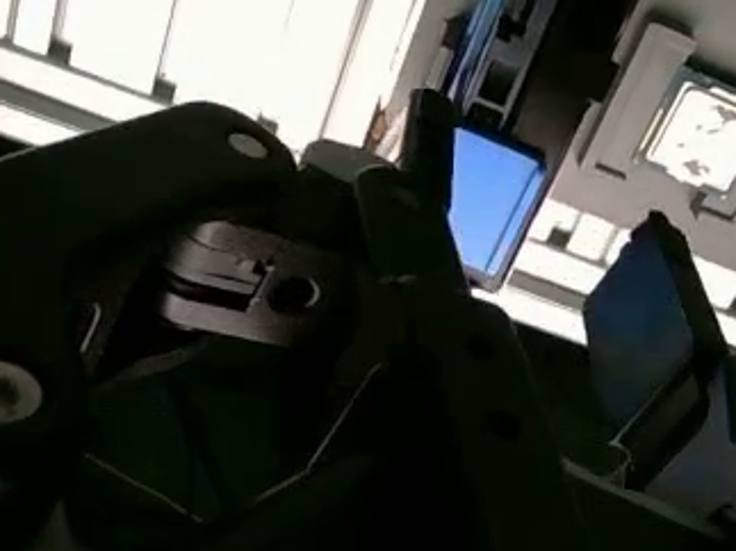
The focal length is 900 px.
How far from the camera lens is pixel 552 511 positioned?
7.5cm

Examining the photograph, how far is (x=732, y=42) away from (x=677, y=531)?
25.1 cm

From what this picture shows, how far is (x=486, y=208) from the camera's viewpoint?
0.175 meters

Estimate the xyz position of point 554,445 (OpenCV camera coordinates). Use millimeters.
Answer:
(17, 16, 83)

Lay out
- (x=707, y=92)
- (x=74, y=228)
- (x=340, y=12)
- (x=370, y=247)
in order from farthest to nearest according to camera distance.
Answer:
(x=340, y=12) → (x=707, y=92) → (x=370, y=247) → (x=74, y=228)

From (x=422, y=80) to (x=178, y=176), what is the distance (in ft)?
0.763

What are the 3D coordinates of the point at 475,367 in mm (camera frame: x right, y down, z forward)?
(11, 9, 88)

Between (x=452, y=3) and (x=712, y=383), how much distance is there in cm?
22.0

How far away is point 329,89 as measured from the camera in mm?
334

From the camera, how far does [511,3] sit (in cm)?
16.2

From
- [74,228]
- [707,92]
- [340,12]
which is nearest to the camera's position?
[74,228]

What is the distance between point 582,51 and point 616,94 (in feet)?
0.486

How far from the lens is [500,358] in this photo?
0.091m

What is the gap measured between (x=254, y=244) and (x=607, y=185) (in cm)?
24.3

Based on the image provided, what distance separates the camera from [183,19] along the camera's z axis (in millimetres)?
330

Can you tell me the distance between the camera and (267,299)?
0.356 feet

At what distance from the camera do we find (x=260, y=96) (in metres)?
0.339

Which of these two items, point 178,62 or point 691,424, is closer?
point 691,424

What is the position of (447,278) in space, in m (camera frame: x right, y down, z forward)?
(0.009, 0.000, 0.104)

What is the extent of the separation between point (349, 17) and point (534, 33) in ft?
0.556

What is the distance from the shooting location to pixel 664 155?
1.006 ft

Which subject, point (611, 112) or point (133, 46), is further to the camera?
point (133, 46)
